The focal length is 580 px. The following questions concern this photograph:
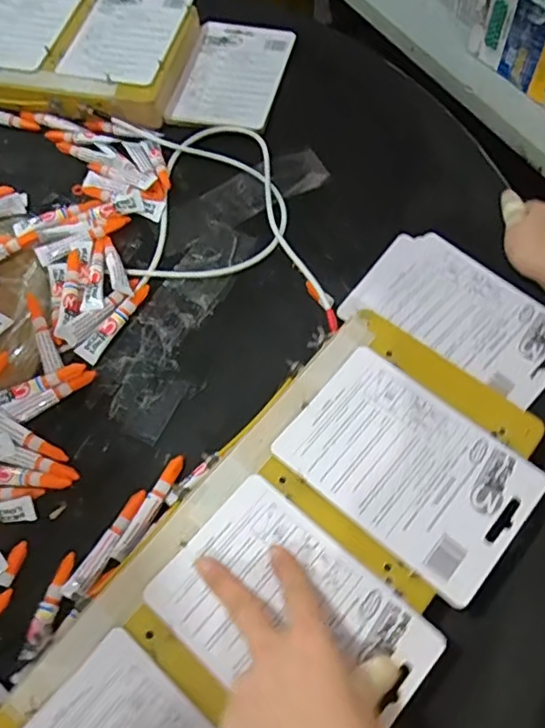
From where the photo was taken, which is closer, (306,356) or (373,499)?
(373,499)

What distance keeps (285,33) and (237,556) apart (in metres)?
0.596

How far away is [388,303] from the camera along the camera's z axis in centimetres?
51.7

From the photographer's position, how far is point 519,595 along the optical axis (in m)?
0.405

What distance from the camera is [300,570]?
376mm

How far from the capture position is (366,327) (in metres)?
0.464

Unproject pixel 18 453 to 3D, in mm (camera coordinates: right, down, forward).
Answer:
(-199, 71, 459)

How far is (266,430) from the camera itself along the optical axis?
432 mm

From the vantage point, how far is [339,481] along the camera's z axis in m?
0.409

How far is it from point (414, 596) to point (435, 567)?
0.91 inches

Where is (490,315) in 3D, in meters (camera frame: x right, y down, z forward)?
(0.188, -0.042, 0.504)

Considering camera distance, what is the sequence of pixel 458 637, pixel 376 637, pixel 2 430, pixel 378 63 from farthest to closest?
pixel 378 63 > pixel 2 430 > pixel 458 637 > pixel 376 637

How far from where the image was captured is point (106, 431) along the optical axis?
475 mm

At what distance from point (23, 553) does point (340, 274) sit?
13.75 inches

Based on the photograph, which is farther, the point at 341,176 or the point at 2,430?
the point at 341,176

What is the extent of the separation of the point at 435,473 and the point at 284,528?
0.113 m

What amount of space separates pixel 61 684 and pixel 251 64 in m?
0.629

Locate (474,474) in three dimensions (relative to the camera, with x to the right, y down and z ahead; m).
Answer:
(0.141, 0.077, 0.407)

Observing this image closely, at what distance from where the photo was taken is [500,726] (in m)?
0.376

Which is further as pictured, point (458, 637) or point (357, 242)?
point (357, 242)

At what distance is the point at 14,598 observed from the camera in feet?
1.357

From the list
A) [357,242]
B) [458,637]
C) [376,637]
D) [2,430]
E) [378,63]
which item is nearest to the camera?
[376,637]

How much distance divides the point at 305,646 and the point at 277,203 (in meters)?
0.404
